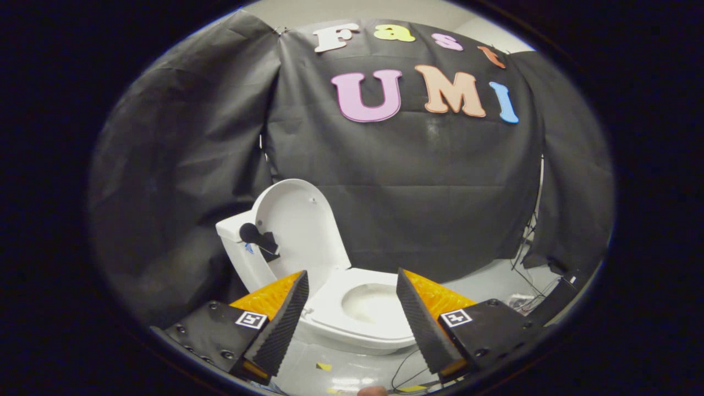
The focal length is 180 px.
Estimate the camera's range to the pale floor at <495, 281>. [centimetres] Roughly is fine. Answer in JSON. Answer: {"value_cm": 78}
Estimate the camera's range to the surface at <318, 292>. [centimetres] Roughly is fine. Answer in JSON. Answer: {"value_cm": 47}
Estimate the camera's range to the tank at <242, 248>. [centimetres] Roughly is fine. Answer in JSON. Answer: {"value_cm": 34}
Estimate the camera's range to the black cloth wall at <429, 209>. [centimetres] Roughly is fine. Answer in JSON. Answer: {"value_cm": 75}
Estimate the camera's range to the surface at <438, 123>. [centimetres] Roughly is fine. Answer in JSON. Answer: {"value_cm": 64}
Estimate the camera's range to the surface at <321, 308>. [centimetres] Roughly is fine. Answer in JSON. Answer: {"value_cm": 38}
